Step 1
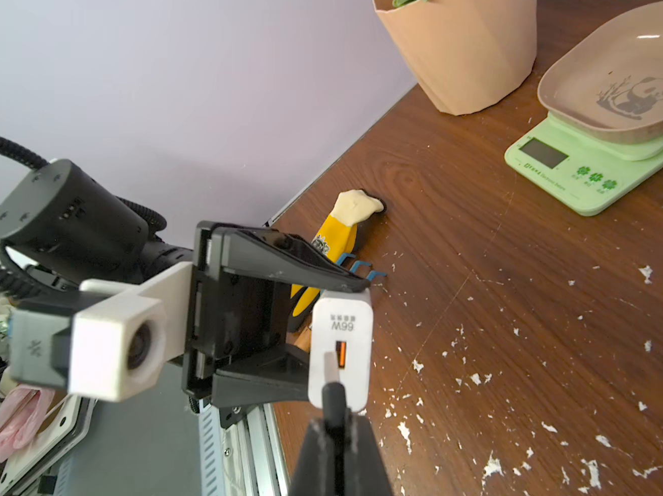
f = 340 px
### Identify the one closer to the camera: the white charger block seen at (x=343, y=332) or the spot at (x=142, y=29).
white charger block seen at (x=343, y=332)

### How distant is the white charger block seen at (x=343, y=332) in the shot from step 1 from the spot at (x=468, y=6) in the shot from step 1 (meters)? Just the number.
0.411

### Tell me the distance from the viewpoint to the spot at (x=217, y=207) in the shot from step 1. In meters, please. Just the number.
0.751

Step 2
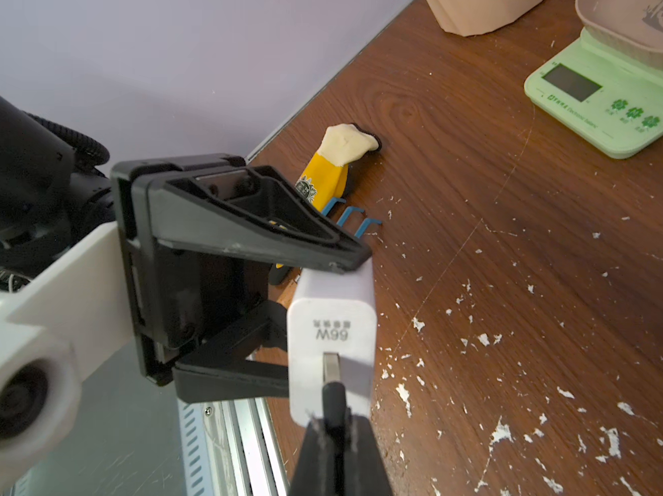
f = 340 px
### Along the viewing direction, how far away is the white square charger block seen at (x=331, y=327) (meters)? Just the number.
0.110

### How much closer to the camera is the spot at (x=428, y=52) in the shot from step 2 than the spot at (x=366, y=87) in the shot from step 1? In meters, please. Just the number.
0.207

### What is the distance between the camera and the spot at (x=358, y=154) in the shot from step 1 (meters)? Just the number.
0.643

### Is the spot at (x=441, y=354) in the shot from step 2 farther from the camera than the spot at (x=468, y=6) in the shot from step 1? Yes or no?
No.

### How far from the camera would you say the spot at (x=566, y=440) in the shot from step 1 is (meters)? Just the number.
0.264

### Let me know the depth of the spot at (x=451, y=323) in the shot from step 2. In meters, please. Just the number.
0.316

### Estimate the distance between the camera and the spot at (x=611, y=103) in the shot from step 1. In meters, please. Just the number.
0.352

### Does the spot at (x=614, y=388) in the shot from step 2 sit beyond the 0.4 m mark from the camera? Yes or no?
No.

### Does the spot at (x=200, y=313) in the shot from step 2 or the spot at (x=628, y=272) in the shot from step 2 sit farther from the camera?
spot at (x=628, y=272) in the shot from step 2

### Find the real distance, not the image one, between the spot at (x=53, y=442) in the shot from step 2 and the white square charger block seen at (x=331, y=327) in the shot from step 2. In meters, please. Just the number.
0.091

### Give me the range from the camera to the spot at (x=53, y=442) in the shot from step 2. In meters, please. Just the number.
0.102

